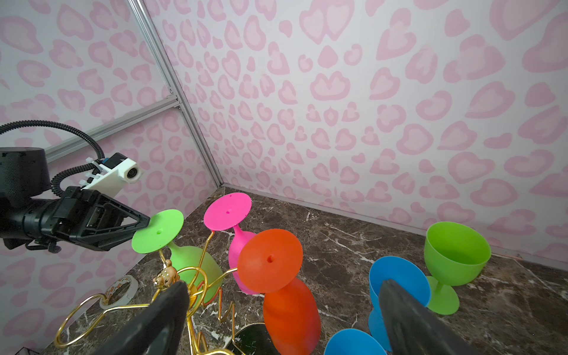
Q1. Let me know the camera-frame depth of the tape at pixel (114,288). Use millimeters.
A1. ~616 millimeters

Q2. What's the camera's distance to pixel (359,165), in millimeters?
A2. ~564 millimeters

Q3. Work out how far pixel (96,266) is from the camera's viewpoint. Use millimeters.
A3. ~652 millimeters

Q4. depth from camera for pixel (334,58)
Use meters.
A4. ~0.455 meters

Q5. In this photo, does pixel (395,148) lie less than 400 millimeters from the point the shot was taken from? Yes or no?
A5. no

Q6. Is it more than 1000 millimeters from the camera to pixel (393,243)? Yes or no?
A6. no

